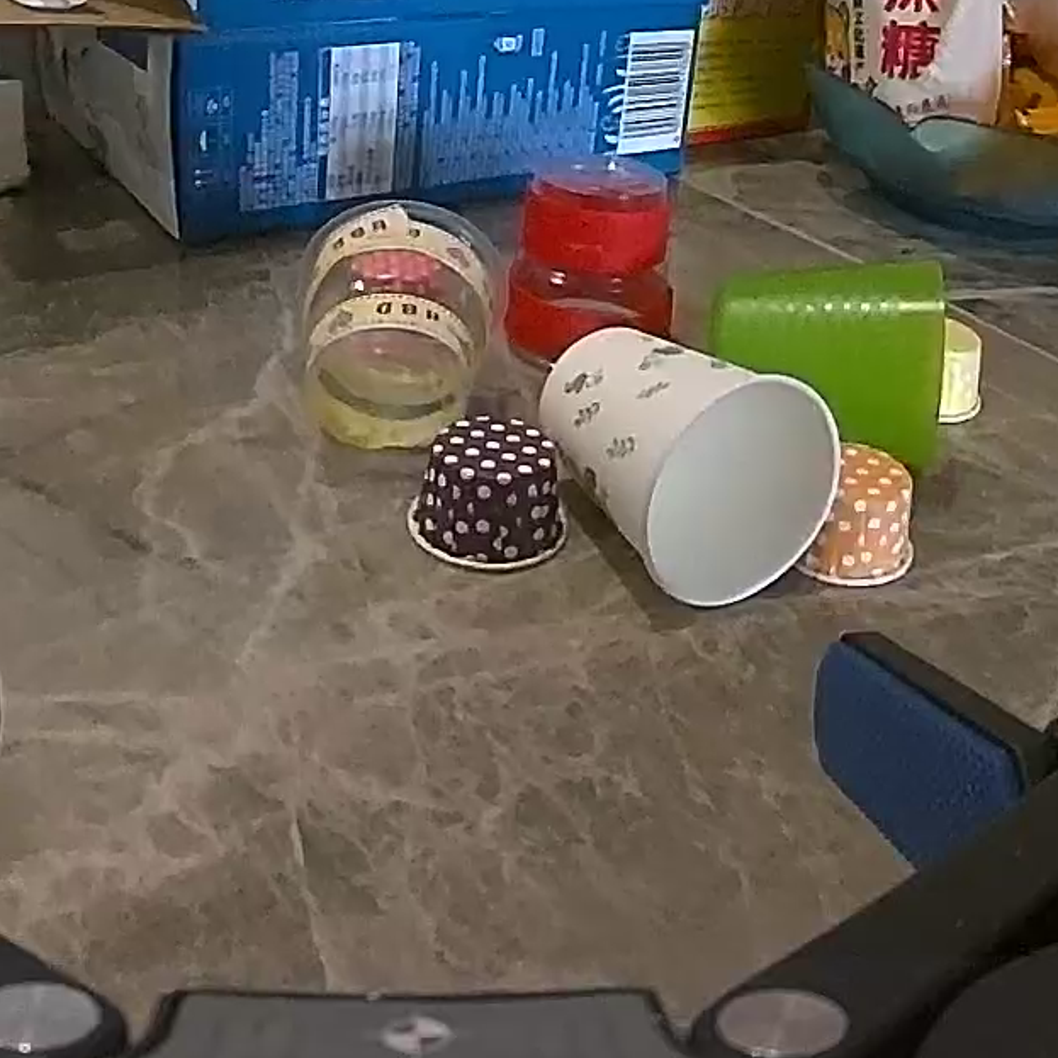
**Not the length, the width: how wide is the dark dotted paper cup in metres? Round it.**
0.04 m

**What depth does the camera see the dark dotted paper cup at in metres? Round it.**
0.37 m

